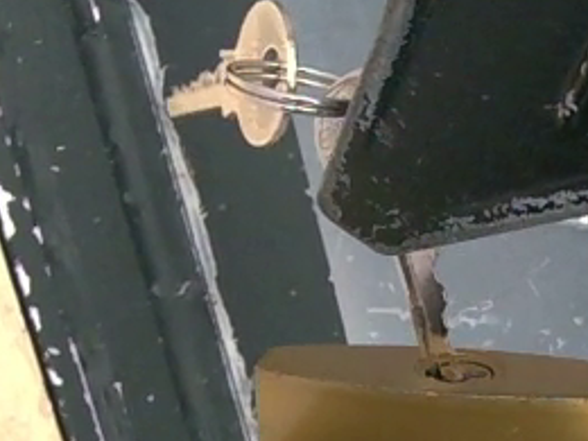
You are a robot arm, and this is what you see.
Question: From the camera, how far is point (324,3)? Use meters.
Answer: 0.406 meters.

Question: Is point (166,356) or point (369,148) the nearer one?
Answer: Point (369,148).

Question: If I'm looking through this camera, how far away is point (120,254)? Use meters.
Answer: 0.364 meters.

Question: When you look at this photo, can you tell me which of the two, point (23,71) or point (369,193), is positioned farther away from the camera that took it?
Answer: Point (23,71).

Question: What distance separates point (444,12) from the camera? Use meters.
Answer: 0.107 meters.

Question: Can you estimate how far point (166,356) is from point (369,193)? Use meters.
Answer: 0.256 meters.

